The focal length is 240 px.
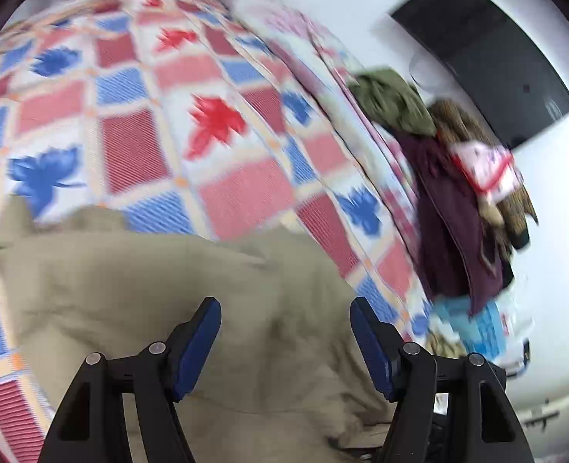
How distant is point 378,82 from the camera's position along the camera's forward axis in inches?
19.57

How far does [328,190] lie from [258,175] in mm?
146

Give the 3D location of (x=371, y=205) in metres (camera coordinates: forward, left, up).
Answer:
(0.504, -0.194, 0.060)

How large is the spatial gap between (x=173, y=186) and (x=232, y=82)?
294 millimetres

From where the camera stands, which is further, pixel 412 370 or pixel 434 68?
pixel 434 68

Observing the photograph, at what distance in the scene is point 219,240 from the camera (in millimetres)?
294

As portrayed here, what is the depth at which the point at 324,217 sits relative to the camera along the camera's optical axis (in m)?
0.385

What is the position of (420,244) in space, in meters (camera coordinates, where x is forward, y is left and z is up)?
(0.480, -0.314, -0.028)

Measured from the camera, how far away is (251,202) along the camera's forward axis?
33.2cm

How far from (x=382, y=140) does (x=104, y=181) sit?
58.0 cm

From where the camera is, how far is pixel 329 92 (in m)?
0.547

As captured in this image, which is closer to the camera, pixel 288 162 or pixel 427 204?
pixel 288 162

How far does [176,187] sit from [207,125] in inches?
5.05

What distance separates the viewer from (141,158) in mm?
283

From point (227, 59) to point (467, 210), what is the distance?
67.7cm

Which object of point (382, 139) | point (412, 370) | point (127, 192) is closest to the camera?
point (412, 370)

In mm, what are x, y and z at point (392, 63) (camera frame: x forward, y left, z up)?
(723, -445, 702)

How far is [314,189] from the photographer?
0.399m

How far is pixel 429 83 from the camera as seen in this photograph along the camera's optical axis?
683 mm

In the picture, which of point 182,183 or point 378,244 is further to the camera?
point 378,244

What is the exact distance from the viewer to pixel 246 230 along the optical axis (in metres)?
0.313

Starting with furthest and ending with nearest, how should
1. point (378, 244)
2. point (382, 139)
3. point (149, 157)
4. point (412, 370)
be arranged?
point (382, 139)
point (378, 244)
point (149, 157)
point (412, 370)

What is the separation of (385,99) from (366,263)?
0.411 metres
